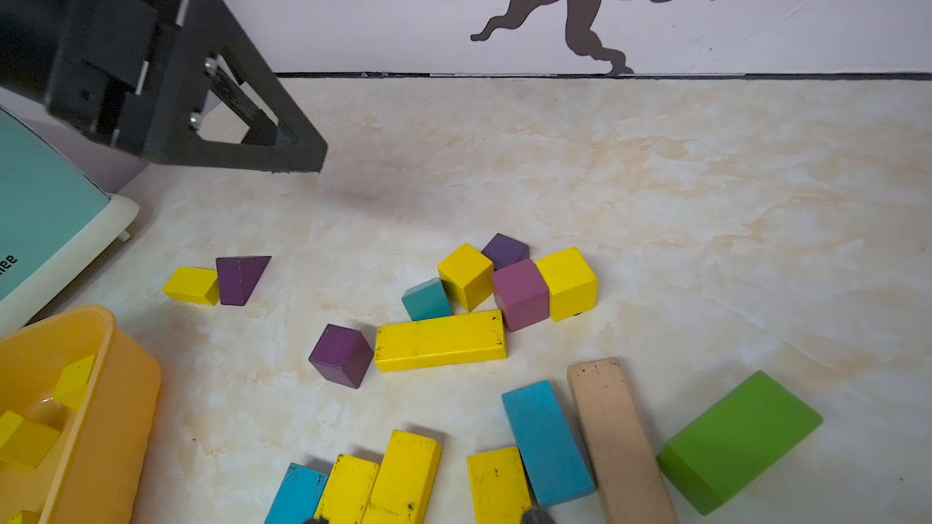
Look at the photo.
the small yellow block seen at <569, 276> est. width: 29mm.
